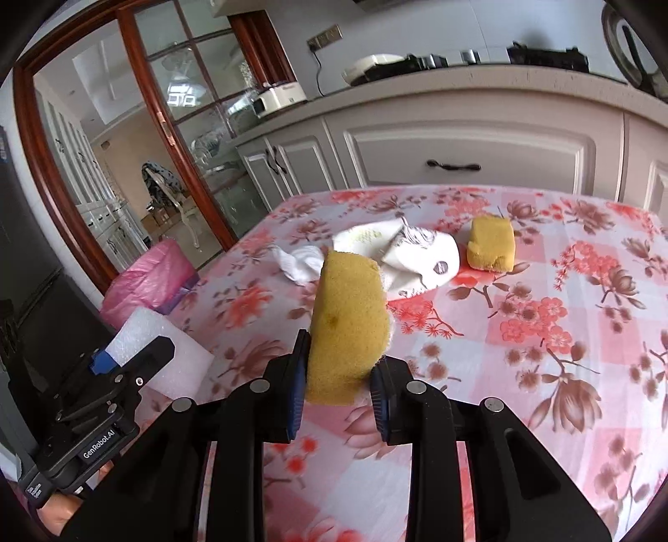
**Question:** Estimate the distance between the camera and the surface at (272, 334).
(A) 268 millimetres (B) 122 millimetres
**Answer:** A

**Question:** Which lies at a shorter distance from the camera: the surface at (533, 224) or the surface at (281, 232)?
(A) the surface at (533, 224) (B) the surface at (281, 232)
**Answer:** A

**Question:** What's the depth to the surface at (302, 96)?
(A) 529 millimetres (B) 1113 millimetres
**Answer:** B

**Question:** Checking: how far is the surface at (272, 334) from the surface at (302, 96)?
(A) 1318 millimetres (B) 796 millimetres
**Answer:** A

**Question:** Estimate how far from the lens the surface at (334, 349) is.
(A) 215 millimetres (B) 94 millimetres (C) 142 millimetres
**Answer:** B

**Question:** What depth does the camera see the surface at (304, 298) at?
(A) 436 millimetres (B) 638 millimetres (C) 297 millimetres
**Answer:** C

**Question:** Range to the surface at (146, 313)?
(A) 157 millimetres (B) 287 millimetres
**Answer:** A

